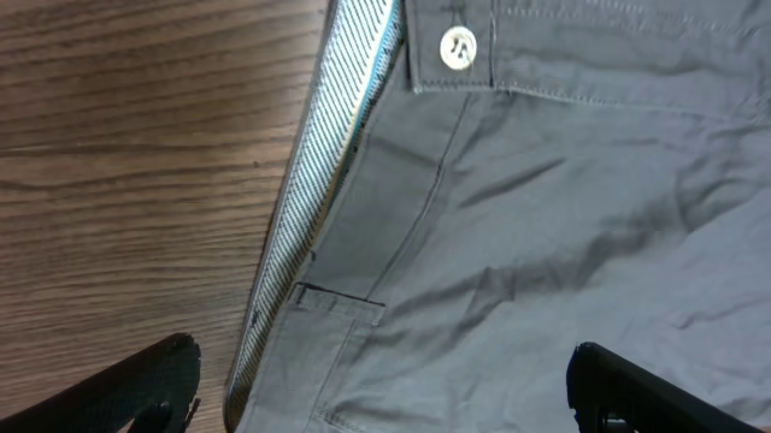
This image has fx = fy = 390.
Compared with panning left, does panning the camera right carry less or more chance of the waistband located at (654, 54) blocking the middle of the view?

more

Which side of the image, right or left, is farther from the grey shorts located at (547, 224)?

left

